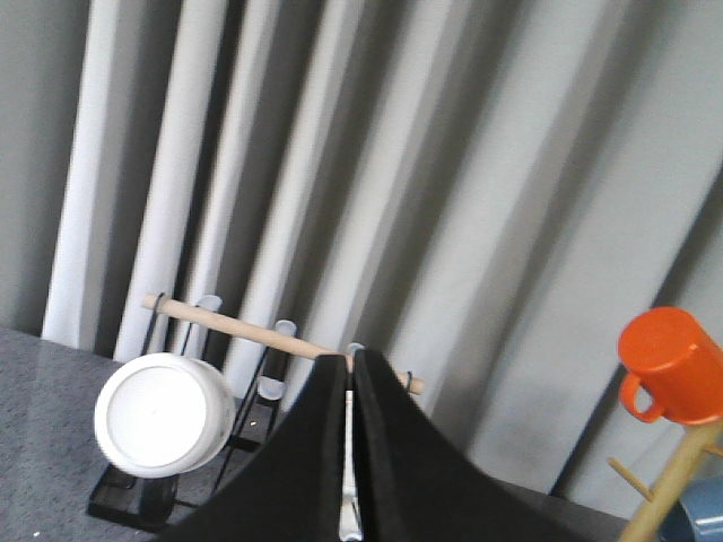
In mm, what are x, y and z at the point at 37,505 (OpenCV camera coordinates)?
(-261, 209, 448)

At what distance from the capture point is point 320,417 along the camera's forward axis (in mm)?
85

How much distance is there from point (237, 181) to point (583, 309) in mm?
388

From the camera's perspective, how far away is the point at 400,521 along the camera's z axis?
2.37 inches

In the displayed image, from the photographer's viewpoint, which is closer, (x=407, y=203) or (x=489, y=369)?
(x=407, y=203)

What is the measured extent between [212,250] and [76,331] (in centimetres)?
19.9

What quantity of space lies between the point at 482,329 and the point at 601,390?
148 millimetres

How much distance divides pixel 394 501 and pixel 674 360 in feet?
1.440

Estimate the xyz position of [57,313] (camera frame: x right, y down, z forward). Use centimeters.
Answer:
(-34.3, 7.6, 62.7)

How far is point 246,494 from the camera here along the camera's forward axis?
65 millimetres

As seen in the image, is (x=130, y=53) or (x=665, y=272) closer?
(x=130, y=53)

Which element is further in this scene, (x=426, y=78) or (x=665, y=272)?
(x=665, y=272)

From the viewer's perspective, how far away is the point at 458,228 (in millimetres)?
578

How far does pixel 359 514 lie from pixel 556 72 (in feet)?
1.662

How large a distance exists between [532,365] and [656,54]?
34.2cm

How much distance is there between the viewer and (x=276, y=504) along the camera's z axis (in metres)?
0.064

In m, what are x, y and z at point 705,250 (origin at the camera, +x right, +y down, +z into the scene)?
(0.350, 0.004, 0.569)

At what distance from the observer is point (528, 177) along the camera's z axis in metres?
0.549

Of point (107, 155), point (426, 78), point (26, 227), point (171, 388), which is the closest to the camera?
point (171, 388)

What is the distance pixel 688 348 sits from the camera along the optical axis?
425 millimetres

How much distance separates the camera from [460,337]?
1.995ft

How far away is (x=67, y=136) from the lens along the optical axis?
58.9cm

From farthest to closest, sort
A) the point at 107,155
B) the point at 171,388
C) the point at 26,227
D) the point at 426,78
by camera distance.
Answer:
the point at 26,227 → the point at 107,155 → the point at 426,78 → the point at 171,388
